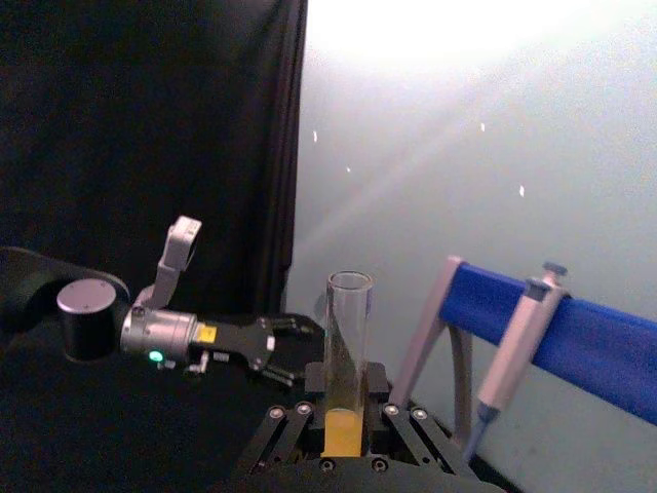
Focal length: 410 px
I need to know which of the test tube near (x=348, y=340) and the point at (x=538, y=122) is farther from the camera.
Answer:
The point at (x=538, y=122)
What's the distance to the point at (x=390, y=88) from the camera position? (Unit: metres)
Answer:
0.766 metres
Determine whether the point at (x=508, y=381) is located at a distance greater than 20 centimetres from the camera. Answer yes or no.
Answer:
Yes
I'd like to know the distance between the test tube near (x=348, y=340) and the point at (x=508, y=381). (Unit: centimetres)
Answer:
26.8 centimetres
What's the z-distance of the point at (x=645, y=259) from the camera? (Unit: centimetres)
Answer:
39.3 centimetres
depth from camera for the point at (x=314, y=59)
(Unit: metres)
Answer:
1.056 metres
